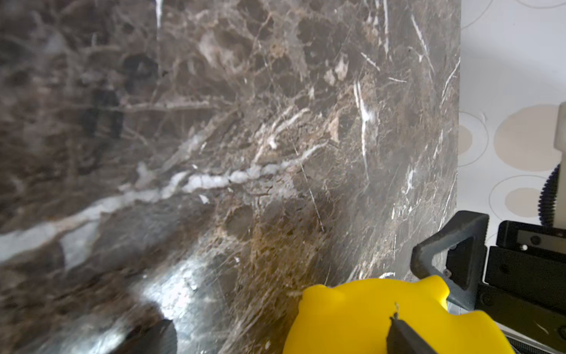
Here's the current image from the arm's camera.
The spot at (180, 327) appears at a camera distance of 10 centimetres.
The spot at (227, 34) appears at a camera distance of 10 centimetres.
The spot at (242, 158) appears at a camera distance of 11 centimetres.
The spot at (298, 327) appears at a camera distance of 12 centimetres.
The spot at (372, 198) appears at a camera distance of 21 centimetres.
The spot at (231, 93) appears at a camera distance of 11 centimetres.
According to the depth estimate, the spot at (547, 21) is 35 centimetres from the camera.
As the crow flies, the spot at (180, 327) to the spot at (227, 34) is 11 centimetres.
